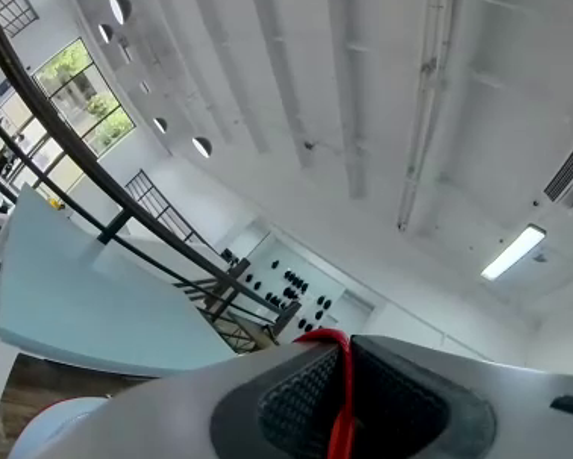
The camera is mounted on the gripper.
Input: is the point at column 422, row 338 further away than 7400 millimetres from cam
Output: no
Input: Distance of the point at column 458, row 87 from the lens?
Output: 157.6 centimetres
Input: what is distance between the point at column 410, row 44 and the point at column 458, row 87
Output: 76.9 centimetres
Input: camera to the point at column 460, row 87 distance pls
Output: 157.9 centimetres
